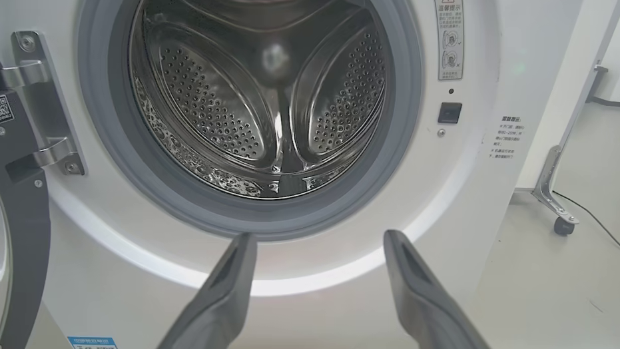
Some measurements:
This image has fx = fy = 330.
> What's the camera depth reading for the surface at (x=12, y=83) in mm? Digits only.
279
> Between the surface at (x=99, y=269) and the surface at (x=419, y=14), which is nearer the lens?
surface at (x=419, y=14)
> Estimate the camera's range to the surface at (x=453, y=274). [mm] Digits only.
407
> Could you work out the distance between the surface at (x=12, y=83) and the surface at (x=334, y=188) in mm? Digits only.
311
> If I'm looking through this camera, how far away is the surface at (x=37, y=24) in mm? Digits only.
275
